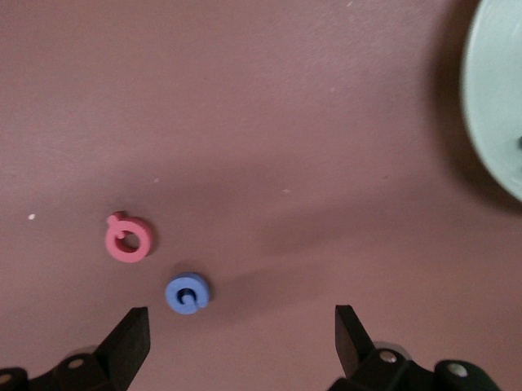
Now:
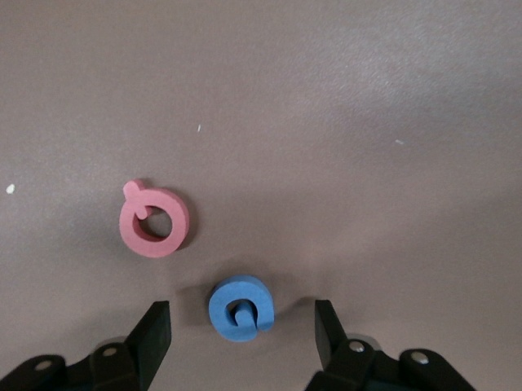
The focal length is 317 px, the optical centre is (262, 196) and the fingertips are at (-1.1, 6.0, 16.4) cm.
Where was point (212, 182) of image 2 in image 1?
[166, 213]
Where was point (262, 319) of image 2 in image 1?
[199, 300]
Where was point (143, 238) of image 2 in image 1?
[121, 250]
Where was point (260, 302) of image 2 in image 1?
[198, 290]
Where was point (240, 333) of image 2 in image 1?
[185, 309]
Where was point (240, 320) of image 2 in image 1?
[185, 301]
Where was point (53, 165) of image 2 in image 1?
[59, 202]
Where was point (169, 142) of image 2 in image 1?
[136, 188]
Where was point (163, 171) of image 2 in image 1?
[133, 207]
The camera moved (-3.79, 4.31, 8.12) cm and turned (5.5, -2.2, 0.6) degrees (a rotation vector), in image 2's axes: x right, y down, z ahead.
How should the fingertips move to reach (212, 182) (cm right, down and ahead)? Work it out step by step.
In image 1: (166, 213)
Lens distortion: small
Corrected for the turn = (166, 213) rotated by (-5.5, 2.2, -0.6) degrees = (179, 244)
Shift in y = 244 - 182 = 62 px
Pixels from centre = 244 - 196 = 48 px
Depth = (focal length * move down - pixels from centre * move ahead) / shift = (317 * 4.31 - 48 * 8.12) / 62 = (1366.27 - 389.76) / 62 = 976.51 / 62 = 15.8 cm
Right of the camera = (x - centre x) * depth / focal length = (212 - 262) * 15.8 / 317 = -2.5 cm
Down from the camera = (y - centre y) * depth / focal length = (182 - 196) * 15.8 / 317 = -0.7 cm
From the fingertips = (right, down, depth) - fingertips = (-2.5, -0.7, 15.8) - (-1.1, 6.0, 16.4) = (-1.4, -6.7, -0.6) cm
Between the fingers? no
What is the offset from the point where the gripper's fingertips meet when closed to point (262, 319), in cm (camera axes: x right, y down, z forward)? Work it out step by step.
In image 1: (199, 300)
Lens distortion: small
Corrected for the turn = (199, 300) rotated by (-5.5, 2.2, -0.6) degrees = (211, 335)
Shift in x = 211 - 262 = -51 px
Pixels from centre = 211 - 262 = -51 px
Depth = (focal length * move right - pixels from centre * move ahead) / shift = (317 * (-3.79) - (-51) * 8.12) / (-51) = (-1201.43 - (-414.12)) / (-51) = -787.31 / (-51) = 15.4 cm
Right of the camera = (x - centre x) * depth / focal length = (262 - 262) * 15.4 / 317 = 0.0 cm
Down from the camera = (y - centre y) * depth / focal length = (319 - 196) * 15.4 / 317 = 6.0 cm
From the fingertips = (right, down, depth) - fingertips = (0.0, 6.0, 15.4) - (-1.1, 6.0, 16.4) = (1.1, 0.0, -1.0) cm
Between the fingers? yes
